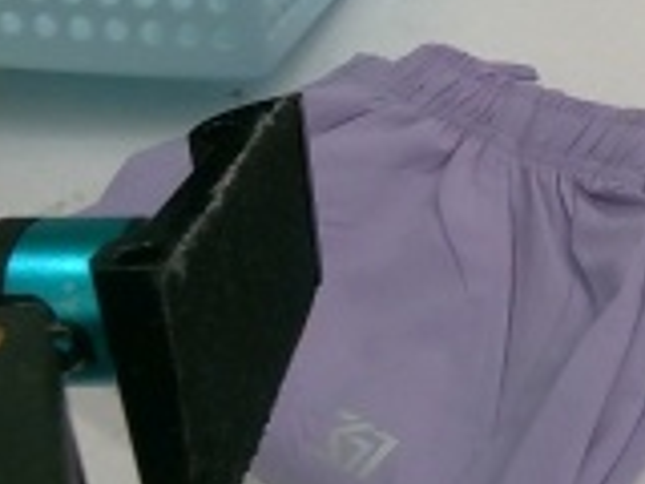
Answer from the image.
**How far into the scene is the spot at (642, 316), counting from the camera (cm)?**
25.4 centimetres.

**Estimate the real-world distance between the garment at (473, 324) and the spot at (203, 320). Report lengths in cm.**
19.8 centimetres.

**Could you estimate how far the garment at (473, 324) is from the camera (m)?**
0.272 metres.

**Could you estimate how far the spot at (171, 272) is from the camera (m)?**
0.078 metres.

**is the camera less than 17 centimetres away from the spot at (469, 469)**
Nope.

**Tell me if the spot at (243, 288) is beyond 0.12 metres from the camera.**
Nope.

